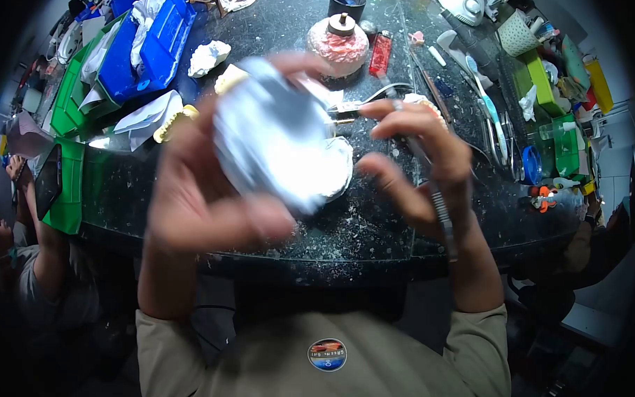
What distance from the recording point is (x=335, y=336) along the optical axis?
245 mm

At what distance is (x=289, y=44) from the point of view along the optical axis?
0.232m

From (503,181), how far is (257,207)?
0.384 meters

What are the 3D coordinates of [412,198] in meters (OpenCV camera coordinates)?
(0.070, 0.000, 0.148)

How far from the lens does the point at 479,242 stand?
171 mm

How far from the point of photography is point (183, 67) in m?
0.217

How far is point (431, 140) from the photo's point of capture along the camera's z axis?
0.120 meters

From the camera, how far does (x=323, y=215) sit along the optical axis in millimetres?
240

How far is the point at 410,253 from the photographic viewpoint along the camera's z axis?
25.1 centimetres

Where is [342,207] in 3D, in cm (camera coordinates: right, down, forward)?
(2.7, 1.0, 24.1)

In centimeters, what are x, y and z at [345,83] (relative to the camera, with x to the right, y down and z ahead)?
(3.5, -14.4, 24.1)

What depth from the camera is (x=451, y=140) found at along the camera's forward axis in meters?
0.120

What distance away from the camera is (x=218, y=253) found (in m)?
0.236
